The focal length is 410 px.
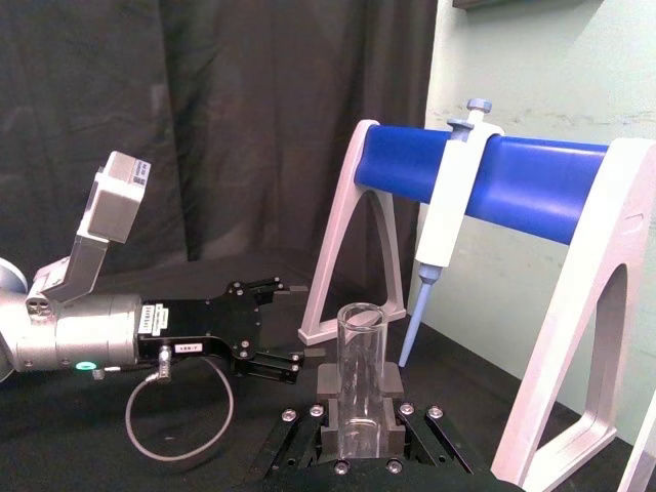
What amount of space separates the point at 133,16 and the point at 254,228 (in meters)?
0.41

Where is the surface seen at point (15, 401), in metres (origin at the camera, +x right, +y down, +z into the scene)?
(-0.312, 0.155, 0.401)

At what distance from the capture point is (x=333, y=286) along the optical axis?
2.309ft

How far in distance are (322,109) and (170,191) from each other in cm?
32.4

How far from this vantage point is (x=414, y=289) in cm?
96.0

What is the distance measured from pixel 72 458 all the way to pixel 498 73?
2.693 feet

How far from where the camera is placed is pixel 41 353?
28.7 centimetres

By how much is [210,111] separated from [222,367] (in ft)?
1.48

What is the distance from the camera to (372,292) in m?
0.69

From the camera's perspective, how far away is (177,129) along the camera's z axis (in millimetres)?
676

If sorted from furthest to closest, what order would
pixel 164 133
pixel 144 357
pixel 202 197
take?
pixel 202 197
pixel 164 133
pixel 144 357

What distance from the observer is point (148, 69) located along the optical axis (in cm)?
61.5

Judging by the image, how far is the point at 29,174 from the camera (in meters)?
0.59

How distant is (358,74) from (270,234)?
0.36 m

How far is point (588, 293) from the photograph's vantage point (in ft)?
0.84

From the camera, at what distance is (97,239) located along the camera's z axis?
0.25 m

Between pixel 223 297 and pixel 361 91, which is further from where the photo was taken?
pixel 361 91

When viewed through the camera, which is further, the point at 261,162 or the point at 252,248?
the point at 252,248

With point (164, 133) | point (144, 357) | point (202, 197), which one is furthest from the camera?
point (202, 197)

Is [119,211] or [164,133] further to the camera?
[164,133]

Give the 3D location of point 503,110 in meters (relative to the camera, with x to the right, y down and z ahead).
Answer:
(0.322, -0.250, 0.733)

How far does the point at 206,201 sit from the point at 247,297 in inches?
16.94

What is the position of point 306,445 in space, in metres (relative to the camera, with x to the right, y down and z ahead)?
(-0.006, 0.062, 0.125)
